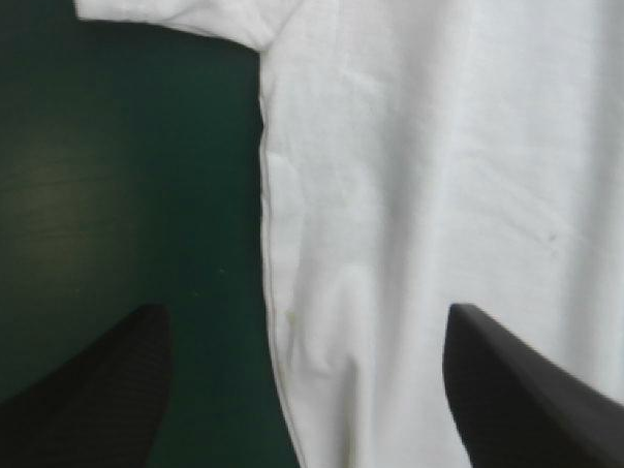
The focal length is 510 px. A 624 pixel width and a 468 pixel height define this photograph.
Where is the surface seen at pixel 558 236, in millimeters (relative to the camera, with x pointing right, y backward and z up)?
(96, -203, -1)

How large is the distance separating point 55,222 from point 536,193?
0.594 ft

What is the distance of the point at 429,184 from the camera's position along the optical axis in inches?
7.63

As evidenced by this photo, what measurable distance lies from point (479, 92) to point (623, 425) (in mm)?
140

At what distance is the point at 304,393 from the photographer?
0.690ft

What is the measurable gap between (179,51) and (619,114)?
0.163 metres

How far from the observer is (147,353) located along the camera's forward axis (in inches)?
4.10

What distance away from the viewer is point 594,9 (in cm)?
18.2

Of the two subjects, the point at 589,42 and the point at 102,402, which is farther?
the point at 589,42

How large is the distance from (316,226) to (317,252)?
10 millimetres

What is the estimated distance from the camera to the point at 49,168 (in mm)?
183

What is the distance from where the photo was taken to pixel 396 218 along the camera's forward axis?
0.196 m

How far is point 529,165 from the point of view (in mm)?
195

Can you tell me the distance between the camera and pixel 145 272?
19.5 centimetres

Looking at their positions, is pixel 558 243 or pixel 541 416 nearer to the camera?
pixel 541 416

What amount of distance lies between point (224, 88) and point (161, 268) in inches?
2.82

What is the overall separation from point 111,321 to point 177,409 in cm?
4.5

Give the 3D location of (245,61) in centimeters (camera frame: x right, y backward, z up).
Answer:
(-2.4, -17.8, 6.1)

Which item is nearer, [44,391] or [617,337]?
[44,391]

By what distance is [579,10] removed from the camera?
7.15 inches

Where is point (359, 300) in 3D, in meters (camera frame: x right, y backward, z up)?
(0.019, -0.204, -0.026)
